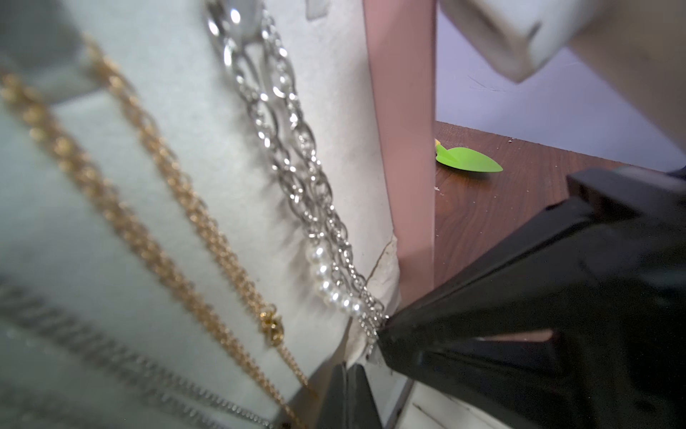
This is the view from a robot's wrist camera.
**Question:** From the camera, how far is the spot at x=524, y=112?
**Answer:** Roughly 0.46 m.

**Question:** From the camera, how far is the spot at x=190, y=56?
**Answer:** Roughly 0.04 m.

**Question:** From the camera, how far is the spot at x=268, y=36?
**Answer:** Roughly 0.05 m.

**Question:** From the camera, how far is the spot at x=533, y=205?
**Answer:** Roughly 0.32 m.

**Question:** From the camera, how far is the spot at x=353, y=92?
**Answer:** Roughly 0.08 m.

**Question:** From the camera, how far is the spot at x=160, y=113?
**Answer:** Roughly 0.04 m.

